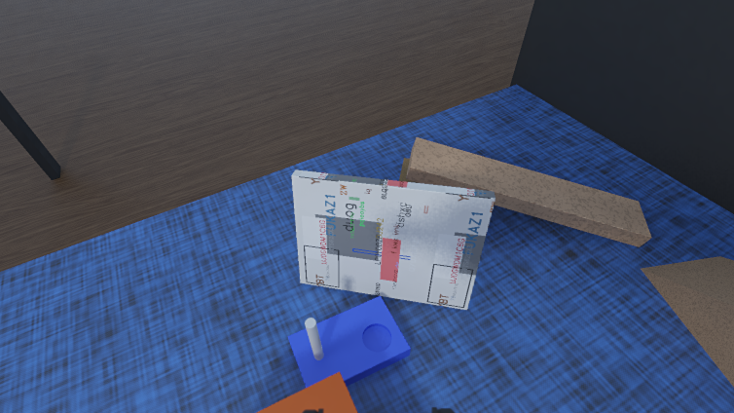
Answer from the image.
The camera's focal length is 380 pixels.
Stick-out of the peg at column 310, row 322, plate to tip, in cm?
6 cm
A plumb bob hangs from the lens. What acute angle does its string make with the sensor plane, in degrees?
47 deg
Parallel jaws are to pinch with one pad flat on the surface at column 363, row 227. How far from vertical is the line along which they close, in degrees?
75 deg
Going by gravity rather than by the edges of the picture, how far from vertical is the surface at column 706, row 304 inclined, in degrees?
0 deg
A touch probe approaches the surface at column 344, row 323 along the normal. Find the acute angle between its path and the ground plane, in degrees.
90 deg
